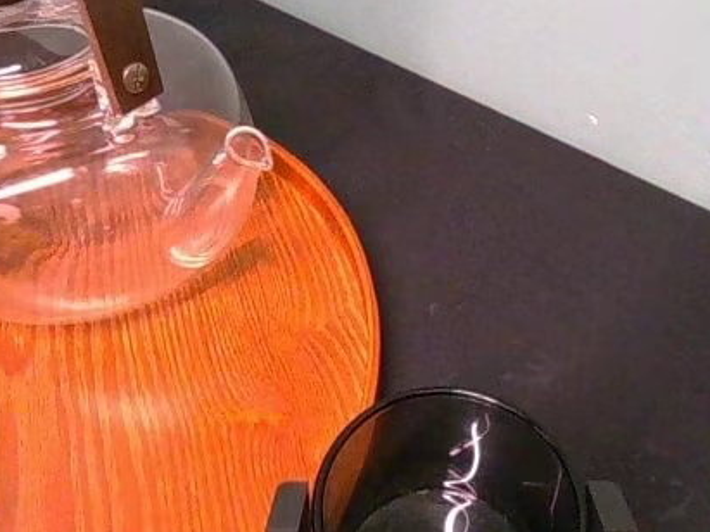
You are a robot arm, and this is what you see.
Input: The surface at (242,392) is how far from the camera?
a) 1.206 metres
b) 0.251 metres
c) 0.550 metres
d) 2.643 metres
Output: b)
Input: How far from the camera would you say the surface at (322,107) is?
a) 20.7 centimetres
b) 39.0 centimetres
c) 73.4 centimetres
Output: b)
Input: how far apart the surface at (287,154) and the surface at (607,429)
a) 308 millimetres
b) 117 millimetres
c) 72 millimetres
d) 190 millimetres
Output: d)
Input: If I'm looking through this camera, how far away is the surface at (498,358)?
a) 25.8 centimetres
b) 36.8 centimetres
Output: a)
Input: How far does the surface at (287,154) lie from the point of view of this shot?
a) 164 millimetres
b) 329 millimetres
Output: b)
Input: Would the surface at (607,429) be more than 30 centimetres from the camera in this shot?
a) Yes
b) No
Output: b)
